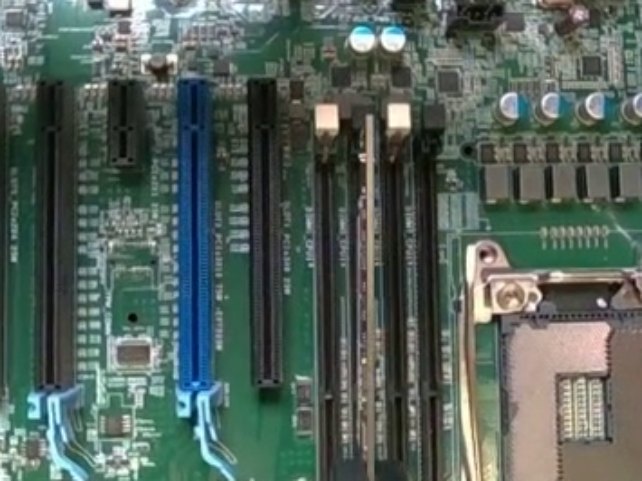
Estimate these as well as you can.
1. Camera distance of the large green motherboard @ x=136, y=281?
Looks like 8.4in.
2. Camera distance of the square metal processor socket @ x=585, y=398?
Looks like 8.7in.
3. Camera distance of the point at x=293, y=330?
Looks like 8.5in.
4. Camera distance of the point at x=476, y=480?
Looks like 8.4in.
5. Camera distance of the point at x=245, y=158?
Looks like 8.5in.
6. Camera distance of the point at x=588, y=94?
Looks like 8.8in.
